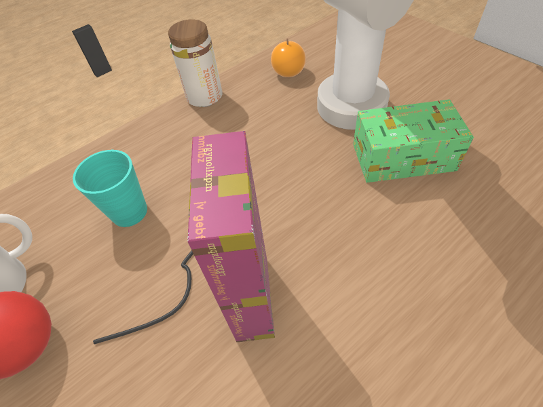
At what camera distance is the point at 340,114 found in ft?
1.80

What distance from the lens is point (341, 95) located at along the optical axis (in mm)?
555

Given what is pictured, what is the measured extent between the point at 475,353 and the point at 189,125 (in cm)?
49.3

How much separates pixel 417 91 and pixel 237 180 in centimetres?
47.9

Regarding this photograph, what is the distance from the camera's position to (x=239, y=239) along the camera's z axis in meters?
0.23

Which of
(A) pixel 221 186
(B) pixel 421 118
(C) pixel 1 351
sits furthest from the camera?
(B) pixel 421 118

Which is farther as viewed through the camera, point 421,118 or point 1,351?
point 421,118

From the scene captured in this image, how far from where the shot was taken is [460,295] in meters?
0.41

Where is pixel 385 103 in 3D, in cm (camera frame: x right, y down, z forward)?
(16.9, -14.9, 55.4)

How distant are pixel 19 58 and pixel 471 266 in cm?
272.5

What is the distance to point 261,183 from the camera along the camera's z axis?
52.0 centimetres

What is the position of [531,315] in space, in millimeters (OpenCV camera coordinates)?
(271, 116, 387)

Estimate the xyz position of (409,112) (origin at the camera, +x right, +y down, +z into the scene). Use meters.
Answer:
(0.182, -0.120, 0.491)

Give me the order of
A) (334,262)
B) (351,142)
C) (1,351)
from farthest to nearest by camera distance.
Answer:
(351,142) > (334,262) > (1,351)

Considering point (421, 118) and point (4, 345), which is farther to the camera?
point (421, 118)

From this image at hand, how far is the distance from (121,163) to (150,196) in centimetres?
6.9

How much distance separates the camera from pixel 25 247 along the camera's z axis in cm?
45.0

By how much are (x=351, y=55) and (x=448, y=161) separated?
0.19 metres

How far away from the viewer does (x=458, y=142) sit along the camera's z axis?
46.2 cm

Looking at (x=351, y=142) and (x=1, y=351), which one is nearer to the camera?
(x=1, y=351)

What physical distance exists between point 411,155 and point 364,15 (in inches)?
6.93

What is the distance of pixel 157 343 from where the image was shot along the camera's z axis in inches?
15.63

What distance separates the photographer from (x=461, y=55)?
66.5 centimetres
